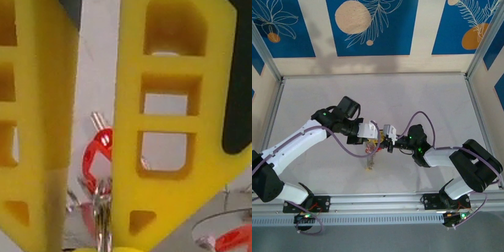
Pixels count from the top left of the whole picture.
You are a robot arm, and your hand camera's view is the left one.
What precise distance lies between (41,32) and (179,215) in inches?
1.71

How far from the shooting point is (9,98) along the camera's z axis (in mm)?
97

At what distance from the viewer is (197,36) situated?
0.284ft

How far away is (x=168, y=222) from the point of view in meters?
0.094

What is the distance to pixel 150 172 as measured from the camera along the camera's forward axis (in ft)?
0.307

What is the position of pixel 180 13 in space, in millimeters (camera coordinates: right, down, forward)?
(9, -20, 84)

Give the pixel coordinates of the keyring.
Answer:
[100,216]

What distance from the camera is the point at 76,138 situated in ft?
0.929

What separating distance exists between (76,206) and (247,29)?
209 millimetres

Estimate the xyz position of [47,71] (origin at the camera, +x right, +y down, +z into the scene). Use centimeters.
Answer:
(-1.6, -1.1, 9.5)

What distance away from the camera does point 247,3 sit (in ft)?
0.262

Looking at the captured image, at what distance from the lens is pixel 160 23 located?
8.8 centimetres

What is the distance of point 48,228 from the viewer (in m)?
0.099

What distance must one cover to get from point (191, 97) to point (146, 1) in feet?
0.067

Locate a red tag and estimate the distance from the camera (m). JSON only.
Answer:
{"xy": [95, 156], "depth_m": 0.279}
